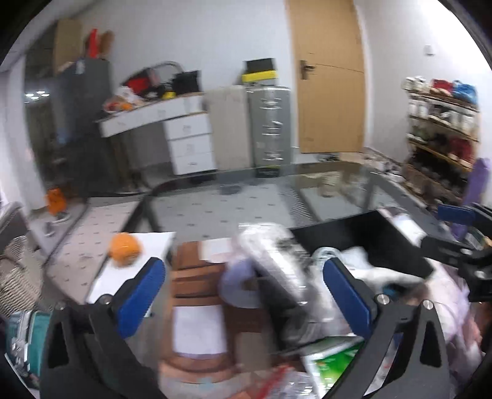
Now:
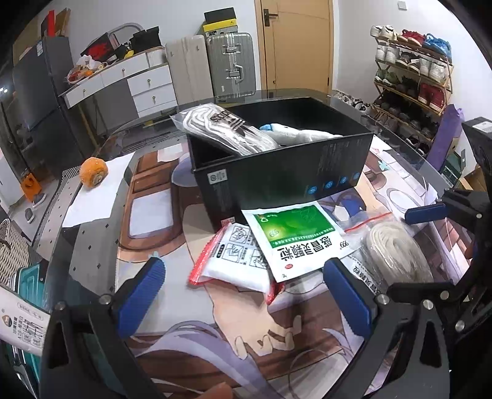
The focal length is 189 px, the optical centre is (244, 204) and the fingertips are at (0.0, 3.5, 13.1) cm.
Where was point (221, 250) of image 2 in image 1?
[283, 397]
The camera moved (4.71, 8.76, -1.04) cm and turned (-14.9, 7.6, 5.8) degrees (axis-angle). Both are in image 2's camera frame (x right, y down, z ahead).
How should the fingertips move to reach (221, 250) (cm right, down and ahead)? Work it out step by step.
In image 1: (283, 397)
Lens distortion: too large to triangulate
Depth ≈ 13.6 cm
Right of the camera = (x - centre x) * depth / focal length = (221 - 244) * 13.6 / 189 = -1.7 cm
Down from the camera = (y - centre y) * depth / focal length = (250 - 204) * 13.6 / 189 = 3.3 cm
From the fingertips = (right, down, depth) - fingertips = (-1.7, 3.3, 13.6) - (0.0, 3.5, 13.1) = (-1.7, -0.2, 0.5) cm
Would closing now pinch that exact spot? maybe
